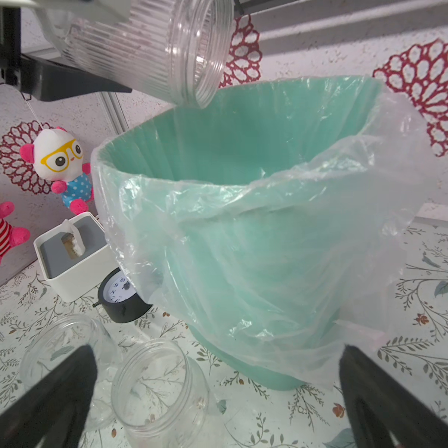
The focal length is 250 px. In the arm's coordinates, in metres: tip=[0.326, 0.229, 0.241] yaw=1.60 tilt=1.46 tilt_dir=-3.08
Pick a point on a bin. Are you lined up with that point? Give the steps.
Bin: pixel (251, 252)
Spot straight below the gripper: below the picture
Error right in the picture ≈ 0.018 m
Error up in the picture ≈ 0.055 m
Picture right, in the arm's axes = (cos(yaw), sin(yaw)) = (cos(1.60), sin(1.60)) = (-0.029, 1.000)
Picture up, in the arm's axes = (-sin(yaw), cos(yaw)) = (-1.000, -0.029)
Move = error right · picture right + error up · picture up = 0.018 · (-0.029, 1.000) + 0.055 · (-1.000, -0.029) = (-0.056, 0.016) m
Target = tip + move = (0.326, 0.229) + (-0.056, 0.016) = (0.270, 0.245) m
Length of the move = √((-0.056)² + 0.016²) = 0.058 m
Lined up (within 0.02 m)? 0.058 ≥ 0.02, so no
